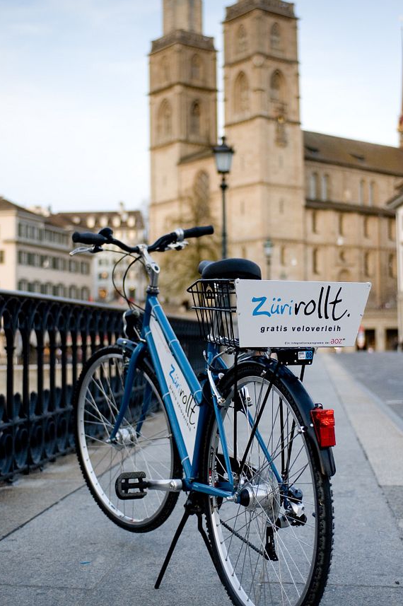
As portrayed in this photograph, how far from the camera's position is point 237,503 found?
294 cm

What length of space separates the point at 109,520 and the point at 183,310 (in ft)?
218

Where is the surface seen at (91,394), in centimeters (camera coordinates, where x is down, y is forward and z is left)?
(49, 449, 58)

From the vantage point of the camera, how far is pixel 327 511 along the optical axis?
2.47 m

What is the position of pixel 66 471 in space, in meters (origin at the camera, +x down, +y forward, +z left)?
(1.12, 5.69, 0.90)

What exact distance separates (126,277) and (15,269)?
2941 inches

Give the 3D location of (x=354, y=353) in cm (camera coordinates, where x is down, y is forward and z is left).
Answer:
(237, 3978, -715)

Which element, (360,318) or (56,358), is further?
(56,358)

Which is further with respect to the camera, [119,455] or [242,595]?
[119,455]

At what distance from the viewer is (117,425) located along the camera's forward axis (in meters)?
4.30

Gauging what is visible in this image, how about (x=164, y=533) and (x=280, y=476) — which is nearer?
(x=280, y=476)

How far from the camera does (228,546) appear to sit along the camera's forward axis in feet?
9.81

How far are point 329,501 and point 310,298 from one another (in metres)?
0.65

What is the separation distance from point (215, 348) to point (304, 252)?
75618 millimetres

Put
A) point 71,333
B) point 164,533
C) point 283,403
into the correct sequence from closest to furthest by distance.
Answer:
point 283,403, point 164,533, point 71,333

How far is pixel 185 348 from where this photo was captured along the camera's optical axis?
11824mm

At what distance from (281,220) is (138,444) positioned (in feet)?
241

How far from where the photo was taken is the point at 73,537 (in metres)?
3.92

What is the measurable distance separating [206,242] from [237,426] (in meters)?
64.1

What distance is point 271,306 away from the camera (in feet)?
8.82

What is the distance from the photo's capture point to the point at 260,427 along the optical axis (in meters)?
2.87

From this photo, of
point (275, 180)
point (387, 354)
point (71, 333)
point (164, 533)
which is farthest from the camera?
point (275, 180)

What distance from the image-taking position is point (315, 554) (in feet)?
8.12
